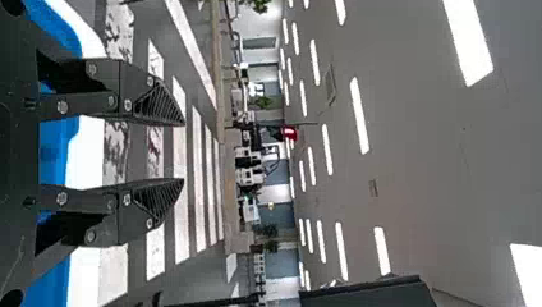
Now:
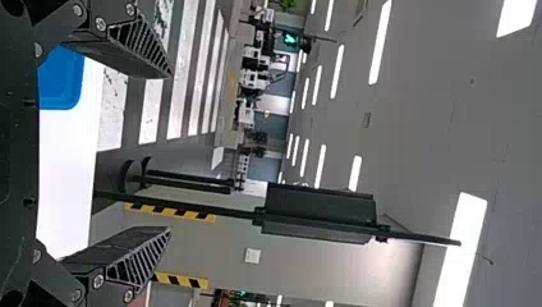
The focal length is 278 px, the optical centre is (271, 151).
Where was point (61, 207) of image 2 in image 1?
out of view
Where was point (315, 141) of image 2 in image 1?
[327, 221]
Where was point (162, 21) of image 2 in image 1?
[155, 148]
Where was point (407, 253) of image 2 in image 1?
out of view
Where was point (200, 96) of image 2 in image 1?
[202, 209]
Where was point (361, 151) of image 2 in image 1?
[379, 221]
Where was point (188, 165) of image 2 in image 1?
[203, 286]
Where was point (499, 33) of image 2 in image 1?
[468, 83]
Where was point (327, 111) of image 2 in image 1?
[330, 188]
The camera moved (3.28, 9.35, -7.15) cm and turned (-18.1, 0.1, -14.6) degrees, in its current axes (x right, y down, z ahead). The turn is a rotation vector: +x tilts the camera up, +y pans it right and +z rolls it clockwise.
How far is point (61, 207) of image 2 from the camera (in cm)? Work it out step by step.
Match in image 1: out of view, so can't triangulate
Depth ≈ 44.9 cm
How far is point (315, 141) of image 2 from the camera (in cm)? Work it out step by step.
Match in image 1: (327, 221)
Lens distortion: small
Corrected for the turn = (327, 221) rotated by (18.1, -0.1, 14.6) degrees = (317, 144)
Shift in y = 144 - 141 = 3 px, too small to triangulate
Depth ≈ 729.7 cm
